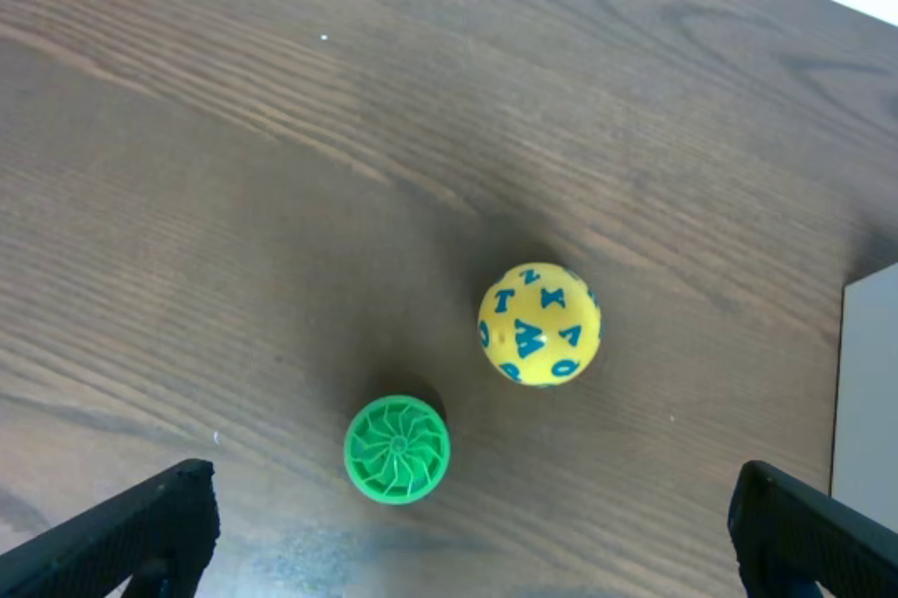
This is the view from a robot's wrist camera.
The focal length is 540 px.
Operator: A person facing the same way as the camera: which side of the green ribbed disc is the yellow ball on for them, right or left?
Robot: right
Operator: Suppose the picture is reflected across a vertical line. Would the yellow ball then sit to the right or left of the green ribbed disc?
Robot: left
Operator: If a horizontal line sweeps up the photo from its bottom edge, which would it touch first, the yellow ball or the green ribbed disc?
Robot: the green ribbed disc
